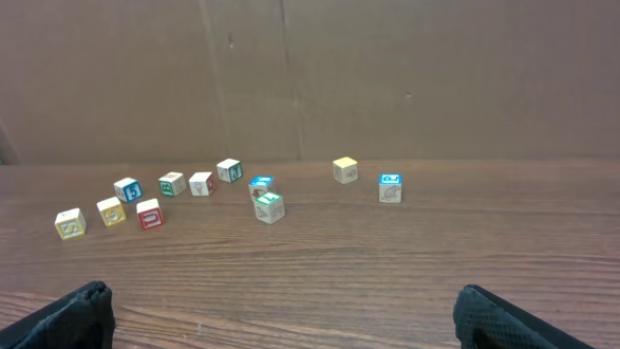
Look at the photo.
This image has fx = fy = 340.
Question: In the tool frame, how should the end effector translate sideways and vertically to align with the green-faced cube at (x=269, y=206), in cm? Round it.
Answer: left 3 centimeters / down 16 centimeters

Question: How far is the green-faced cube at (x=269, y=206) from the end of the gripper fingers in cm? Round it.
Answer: 37 centimeters

